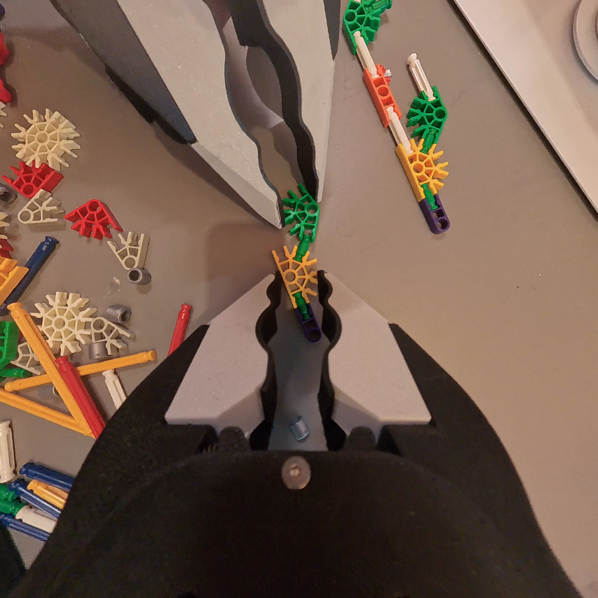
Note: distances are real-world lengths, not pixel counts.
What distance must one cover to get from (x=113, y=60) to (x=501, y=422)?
0.805 ft

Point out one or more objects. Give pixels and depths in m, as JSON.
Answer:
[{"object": "grey spacer", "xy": [299, 427], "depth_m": 0.144}, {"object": "green connector", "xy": [302, 213], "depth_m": 0.154}, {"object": "white board", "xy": [533, 81], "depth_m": 0.161}, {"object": "yellow connector", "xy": [296, 275], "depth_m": 0.153}]

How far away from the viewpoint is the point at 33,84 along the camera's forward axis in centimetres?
16.3

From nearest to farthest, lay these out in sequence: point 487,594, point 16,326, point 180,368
point 487,594
point 180,368
point 16,326

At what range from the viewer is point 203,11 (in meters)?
0.080

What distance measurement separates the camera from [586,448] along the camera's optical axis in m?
0.152

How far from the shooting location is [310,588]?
0.037 metres

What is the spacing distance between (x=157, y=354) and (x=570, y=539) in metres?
0.271

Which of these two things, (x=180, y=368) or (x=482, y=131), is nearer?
(x=180, y=368)

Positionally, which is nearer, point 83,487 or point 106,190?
point 83,487

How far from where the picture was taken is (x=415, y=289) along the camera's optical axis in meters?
0.158

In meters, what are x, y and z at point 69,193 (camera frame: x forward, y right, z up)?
(0.160, -0.146, 0.067)

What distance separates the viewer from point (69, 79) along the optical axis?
6.44 inches

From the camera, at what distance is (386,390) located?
0.070 m

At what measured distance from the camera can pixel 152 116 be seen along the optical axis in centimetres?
15.7

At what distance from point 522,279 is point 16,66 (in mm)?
353

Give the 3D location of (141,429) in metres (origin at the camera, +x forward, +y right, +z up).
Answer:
(0.060, -0.038, -0.031)
